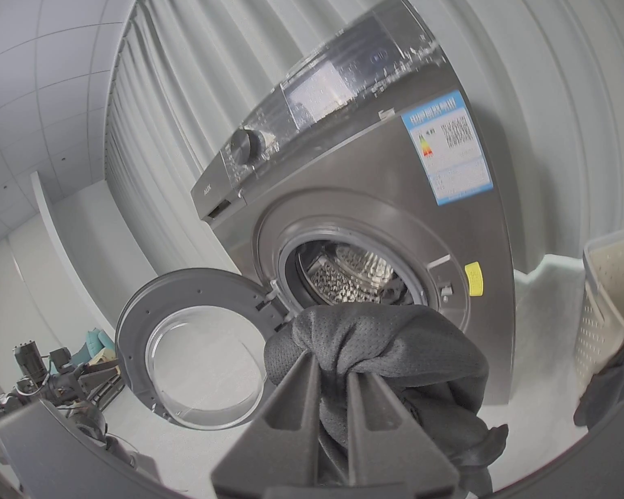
<question>depth of the surface at (234, 402)
[A] 492 mm
[B] 817 mm
[C] 296 mm</question>
<answer>A</answer>
<question>Find which of the surface at (367, 135) and the surface at (367, 275) lies farther from the camera.
[A] the surface at (367, 135)
[B] the surface at (367, 275)</question>
<answer>B</answer>
<question>how far behind the surface at (202, 260), depth-wise, is the surface at (135, 212)?
[A] 1226 mm
[B] 671 mm
[C] 367 mm
[D] 2241 mm</question>
<answer>B</answer>
<question>Okay, how far behind the surface at (355, 191) does the surface at (182, 257) sit?
[A] 1001 mm
[B] 1943 mm</question>
<answer>B</answer>
<question>Say how far the surface at (202, 260) is from the surface at (234, 402).
[A] 639 mm
[B] 392 mm
[C] 1699 mm
[D] 1042 mm</question>
<answer>C</answer>
<question>Calculate the distance from the surface at (182, 257) to the surface at (367, 275).
[A] 3175 mm
[B] 2238 mm
[C] 1578 mm
[D] 1112 mm</question>
<answer>B</answer>
<question>How far apart, point to point, are the surface at (367, 135) and the surface at (135, 212)?
[A] 3623 mm
[B] 7531 mm</question>
<answer>A</answer>
